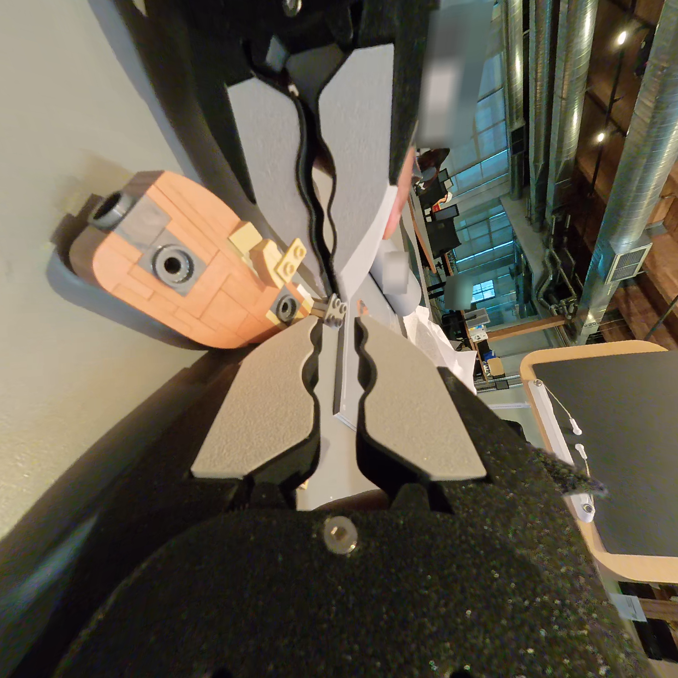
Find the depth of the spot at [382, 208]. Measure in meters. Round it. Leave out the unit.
0.11
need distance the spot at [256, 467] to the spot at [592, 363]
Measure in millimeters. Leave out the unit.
646
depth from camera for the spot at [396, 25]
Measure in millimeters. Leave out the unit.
89
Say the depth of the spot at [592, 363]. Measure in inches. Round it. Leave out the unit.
20
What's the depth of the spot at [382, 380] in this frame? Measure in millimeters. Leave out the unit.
90
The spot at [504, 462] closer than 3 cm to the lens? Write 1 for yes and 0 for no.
0
